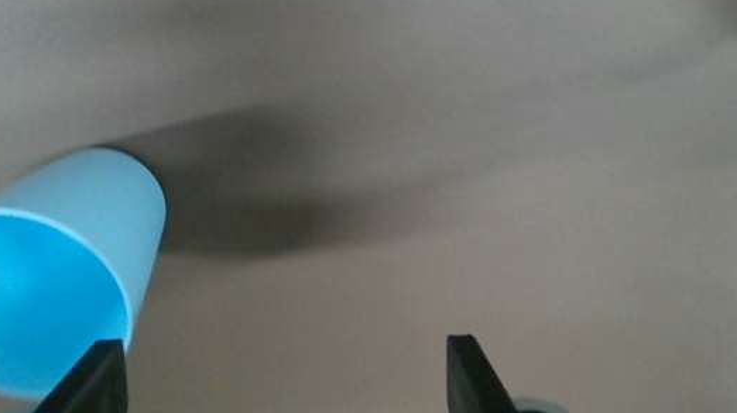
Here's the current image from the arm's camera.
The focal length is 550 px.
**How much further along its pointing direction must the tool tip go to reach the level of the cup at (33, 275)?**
Approx. 78 millimeters

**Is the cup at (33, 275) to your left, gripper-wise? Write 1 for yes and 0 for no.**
1

